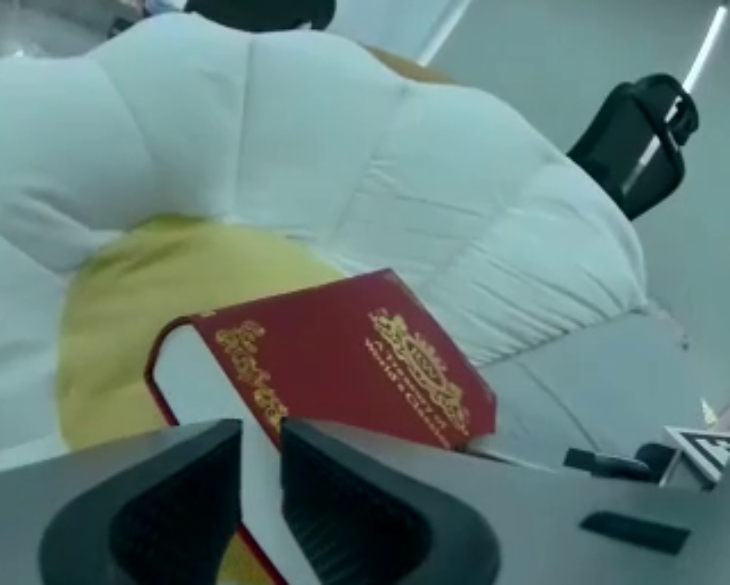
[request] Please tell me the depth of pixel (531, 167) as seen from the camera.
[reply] Roughly 48.0 centimetres.
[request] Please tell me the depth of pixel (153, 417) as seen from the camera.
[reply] Roughly 17.1 centimetres.
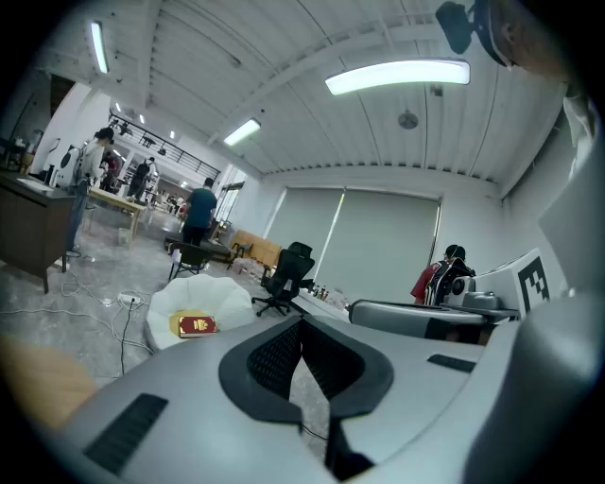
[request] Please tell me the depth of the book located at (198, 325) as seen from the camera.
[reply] Roughly 83.5 centimetres.
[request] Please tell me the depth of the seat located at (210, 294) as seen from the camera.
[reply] Roughly 114.0 centimetres.
